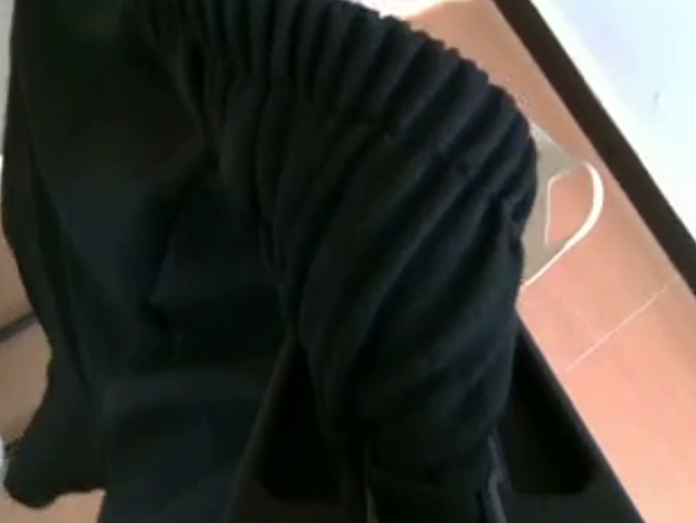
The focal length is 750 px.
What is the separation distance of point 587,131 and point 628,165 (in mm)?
119

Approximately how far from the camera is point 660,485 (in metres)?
1.491

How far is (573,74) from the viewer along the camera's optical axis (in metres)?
1.626

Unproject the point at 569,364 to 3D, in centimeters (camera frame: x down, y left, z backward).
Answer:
(21.3, -46.0, -153.0)

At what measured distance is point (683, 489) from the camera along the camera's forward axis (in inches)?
59.04

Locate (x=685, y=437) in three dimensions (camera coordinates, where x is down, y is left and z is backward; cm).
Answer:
(37.1, -71.3, -154.1)

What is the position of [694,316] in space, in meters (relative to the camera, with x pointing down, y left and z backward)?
(0.122, -0.774, -1.647)

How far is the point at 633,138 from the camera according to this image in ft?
5.189

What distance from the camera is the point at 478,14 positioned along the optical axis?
5.539ft

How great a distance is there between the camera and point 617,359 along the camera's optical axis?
1563mm

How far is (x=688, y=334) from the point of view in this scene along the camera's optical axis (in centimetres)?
162.8

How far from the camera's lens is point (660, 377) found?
1.574 meters

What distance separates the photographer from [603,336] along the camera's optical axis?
157.3cm
